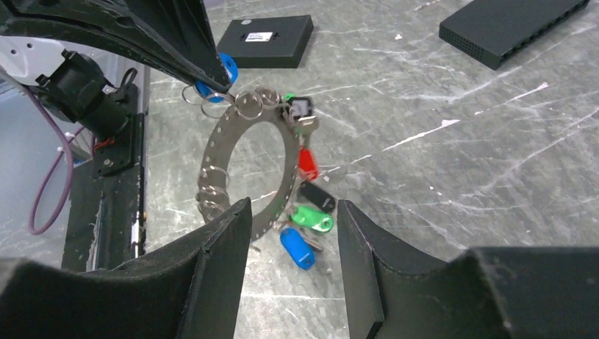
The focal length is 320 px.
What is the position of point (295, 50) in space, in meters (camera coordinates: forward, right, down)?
(0.499, -0.007, -0.187)

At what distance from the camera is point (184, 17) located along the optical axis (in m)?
0.208

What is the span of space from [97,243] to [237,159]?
0.736 feet

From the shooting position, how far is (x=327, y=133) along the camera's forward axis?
0.430 m

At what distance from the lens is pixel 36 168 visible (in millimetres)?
576

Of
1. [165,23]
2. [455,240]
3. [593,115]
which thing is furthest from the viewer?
[593,115]

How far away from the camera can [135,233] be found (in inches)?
17.32

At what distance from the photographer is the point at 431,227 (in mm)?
330

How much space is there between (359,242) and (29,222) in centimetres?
60.3

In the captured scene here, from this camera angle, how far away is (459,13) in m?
0.437

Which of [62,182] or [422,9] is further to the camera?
[62,182]

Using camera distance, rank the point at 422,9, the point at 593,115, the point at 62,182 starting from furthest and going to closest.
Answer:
the point at 62,182 > the point at 422,9 > the point at 593,115

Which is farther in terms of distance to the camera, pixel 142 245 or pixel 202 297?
pixel 142 245

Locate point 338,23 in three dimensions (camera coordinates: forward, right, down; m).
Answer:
(0.541, 0.067, -0.249)

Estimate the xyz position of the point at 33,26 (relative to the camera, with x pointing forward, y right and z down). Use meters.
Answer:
(0.153, -0.127, -0.068)

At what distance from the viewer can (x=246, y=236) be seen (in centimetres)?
13.9

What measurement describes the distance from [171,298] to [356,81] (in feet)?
1.445

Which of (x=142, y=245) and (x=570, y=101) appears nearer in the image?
(x=570, y=101)

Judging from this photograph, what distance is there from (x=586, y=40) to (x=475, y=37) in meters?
0.130

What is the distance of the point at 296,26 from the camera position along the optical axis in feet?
1.727

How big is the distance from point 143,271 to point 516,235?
343 mm

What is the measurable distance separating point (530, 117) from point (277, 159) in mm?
309

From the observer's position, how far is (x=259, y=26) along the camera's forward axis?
55.8 centimetres
